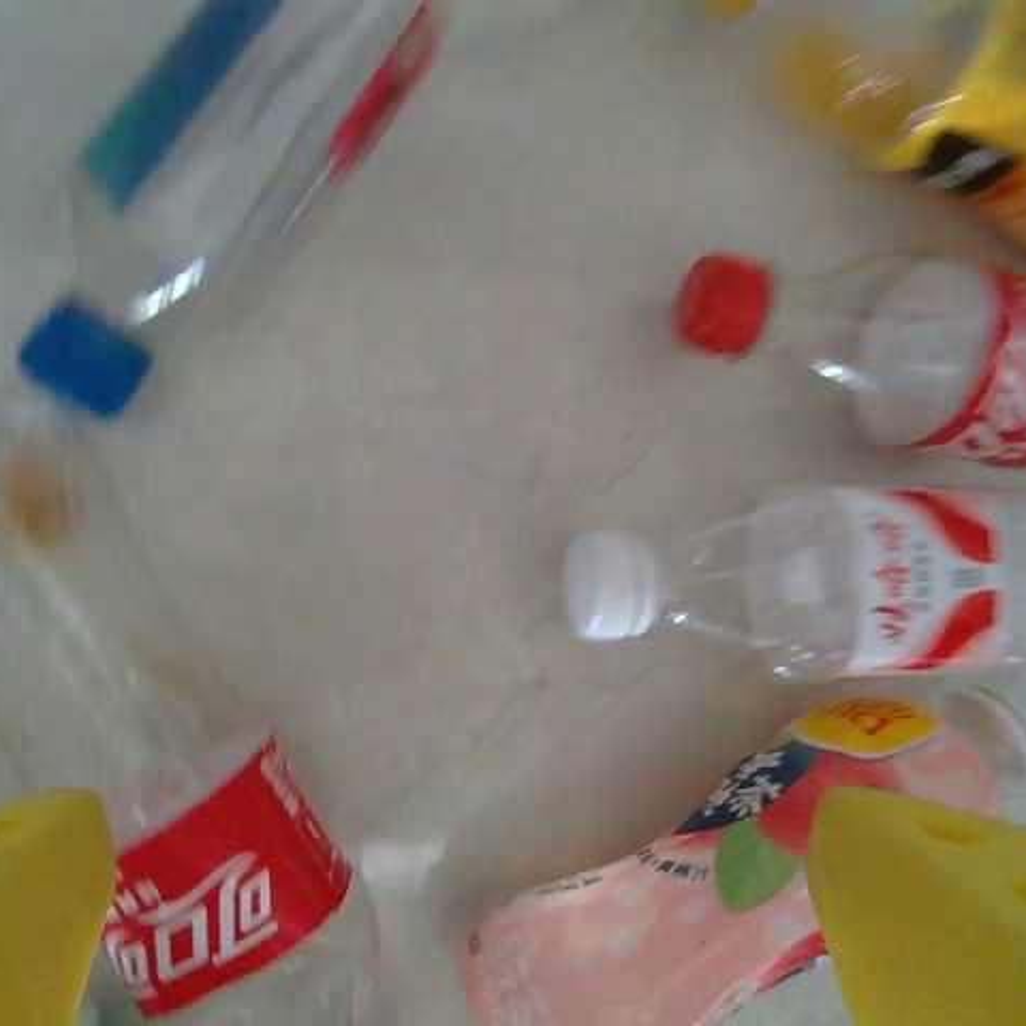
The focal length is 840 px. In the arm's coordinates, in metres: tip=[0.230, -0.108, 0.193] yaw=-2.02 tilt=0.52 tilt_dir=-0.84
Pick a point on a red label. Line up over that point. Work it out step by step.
Red label: at (212, 900)
Spot straight below the gripper: (335, 641)
Offset right in the image ≈ -0.035 m
Offset up in the image ≈ -0.057 m
Image right, in the arm's axes = (cos(yaw), sin(yaw)) = (cos(-2.02), sin(-2.02)) = (-0.434, -0.901)
Image up, in the arm's axes = (-sin(yaw), cos(yaw)) = (0.901, -0.434)
Move = offset right × image right + offset up × image up = -0.035 × (-0.434, -0.901) + (-0.057) × (0.901, -0.434) = (-0.036, 0.056) m
New position = tip + move = (0.230, -0.108) + (-0.036, 0.056) = (0.194, -0.052) m
Length of the move = √((-0.036)² + 0.056²) = 0.067 m
Lined up to begin with (within 0.02 m)? 0.067 ≥ 0.02, so no
